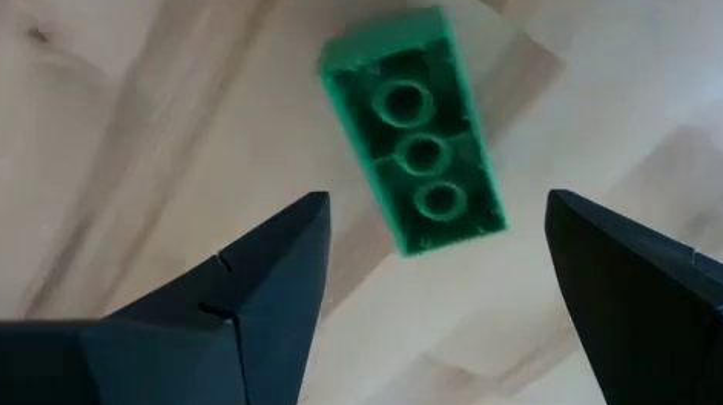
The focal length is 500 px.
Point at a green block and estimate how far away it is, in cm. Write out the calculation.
Pixel: (395, 80)
Edges: (355, 150), (477, 113)
Size in pixels = sqrt((477 - 355)^2 + (150 - 113)^2) = 127 px
Real size ≈ 3.0 cm
Depth = focal length * real size / size in pixels = 500 * 3.0 / 127 = 11.8 cm
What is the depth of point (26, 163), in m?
0.147
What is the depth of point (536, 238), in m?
0.179
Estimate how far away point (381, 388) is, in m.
0.219
